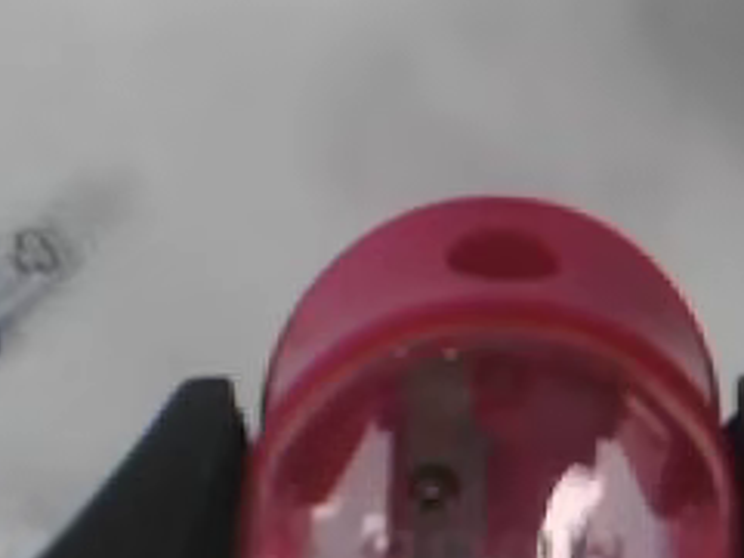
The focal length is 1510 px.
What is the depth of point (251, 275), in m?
0.162
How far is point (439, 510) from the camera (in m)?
0.100
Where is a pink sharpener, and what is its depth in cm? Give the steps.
Pixel: (489, 488)
Edges: (251, 459), (735, 489)
Size in the image = sqrt((735 - 251)^2 + (489 - 459)^2) = 485 px
True size: about 3.2 cm
Depth = focal length * true size / size in the image = 1510 * 3.2 / 485 = 10.0 cm
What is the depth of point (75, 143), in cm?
15.7
